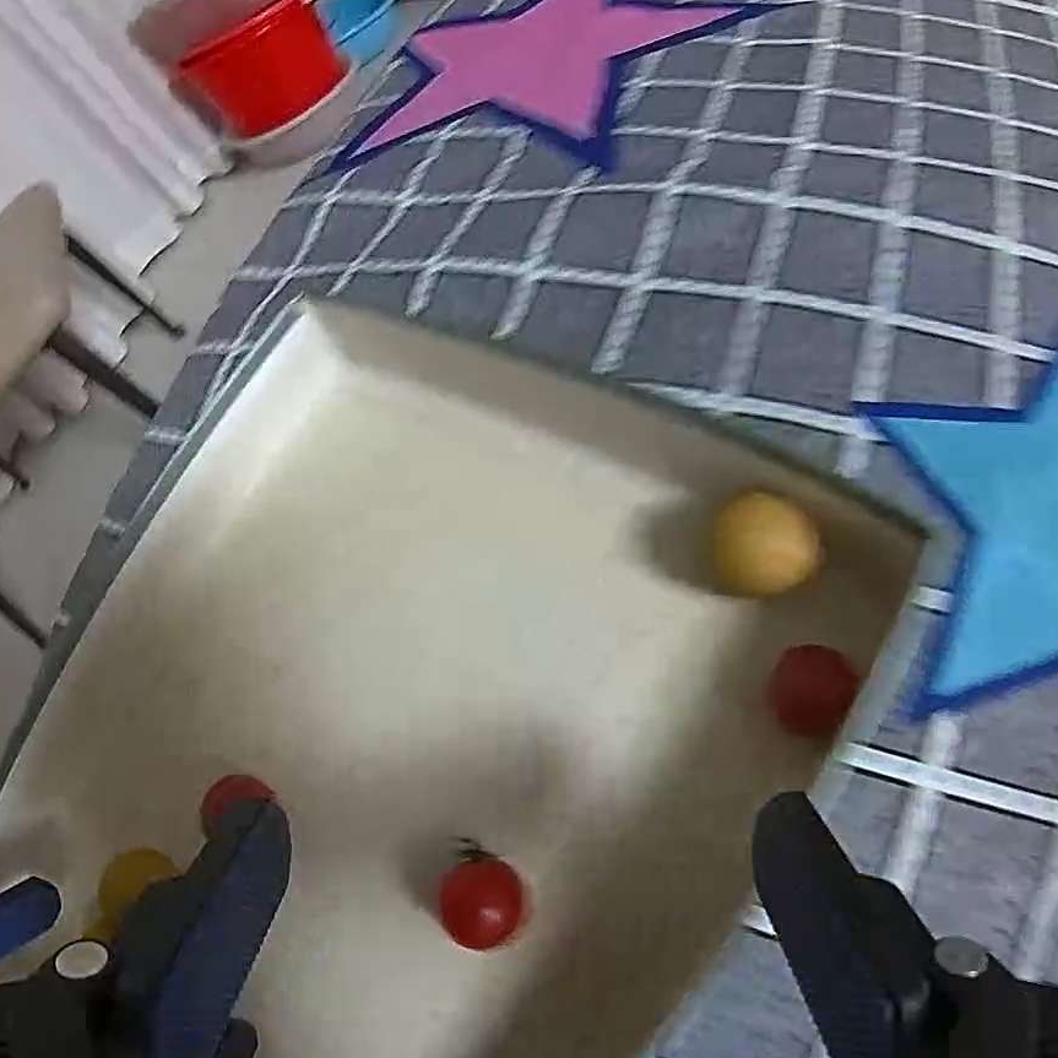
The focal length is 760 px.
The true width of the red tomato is 2 centimetres.
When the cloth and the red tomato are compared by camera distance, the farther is the cloth.
